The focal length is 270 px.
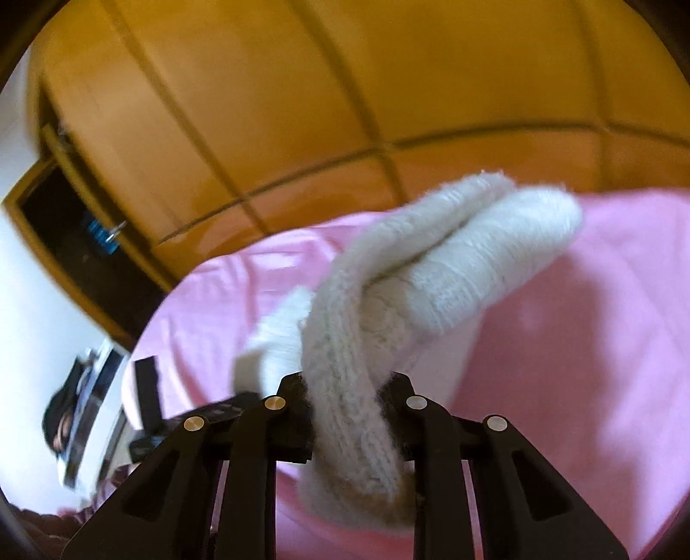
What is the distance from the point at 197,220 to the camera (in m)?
0.740

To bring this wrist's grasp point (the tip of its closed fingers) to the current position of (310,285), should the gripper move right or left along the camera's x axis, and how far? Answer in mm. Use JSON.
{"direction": "left", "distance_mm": 59}

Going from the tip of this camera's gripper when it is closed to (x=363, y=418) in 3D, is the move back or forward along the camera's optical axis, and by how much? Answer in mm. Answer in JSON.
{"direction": "back", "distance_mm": 54}

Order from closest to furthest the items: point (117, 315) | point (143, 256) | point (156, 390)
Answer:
1. point (156, 390)
2. point (143, 256)
3. point (117, 315)

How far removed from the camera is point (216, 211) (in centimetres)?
67.7

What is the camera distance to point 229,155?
0.502 meters

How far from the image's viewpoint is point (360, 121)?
0.372 meters

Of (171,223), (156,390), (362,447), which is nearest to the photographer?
(362,447)

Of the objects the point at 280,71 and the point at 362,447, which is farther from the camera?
the point at 280,71

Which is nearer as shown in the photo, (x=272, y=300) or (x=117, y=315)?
(x=272, y=300)

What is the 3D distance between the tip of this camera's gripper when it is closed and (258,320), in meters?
0.359

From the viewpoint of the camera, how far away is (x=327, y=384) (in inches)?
3.32

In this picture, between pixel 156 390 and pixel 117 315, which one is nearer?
pixel 156 390

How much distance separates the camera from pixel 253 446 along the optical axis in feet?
0.194

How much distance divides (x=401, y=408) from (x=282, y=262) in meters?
0.488

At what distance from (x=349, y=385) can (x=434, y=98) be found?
396 millimetres

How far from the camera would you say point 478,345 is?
254mm

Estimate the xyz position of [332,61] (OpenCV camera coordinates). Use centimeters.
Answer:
(-1.9, -33.9, 29.5)

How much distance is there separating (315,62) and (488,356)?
0.464m

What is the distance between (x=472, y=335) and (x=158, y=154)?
821 mm

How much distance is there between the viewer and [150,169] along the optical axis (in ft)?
1.943

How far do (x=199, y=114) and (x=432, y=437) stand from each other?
63.6 cm

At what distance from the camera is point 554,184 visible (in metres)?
0.315

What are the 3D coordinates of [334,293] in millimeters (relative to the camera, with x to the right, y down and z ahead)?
(-4, 3, 107)

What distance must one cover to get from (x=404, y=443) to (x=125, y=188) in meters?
1.156

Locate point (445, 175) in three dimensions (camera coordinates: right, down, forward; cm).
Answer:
(16.9, -18.7, 39.8)

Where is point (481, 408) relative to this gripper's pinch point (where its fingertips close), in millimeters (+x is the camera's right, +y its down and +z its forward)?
(128, 80, 82)
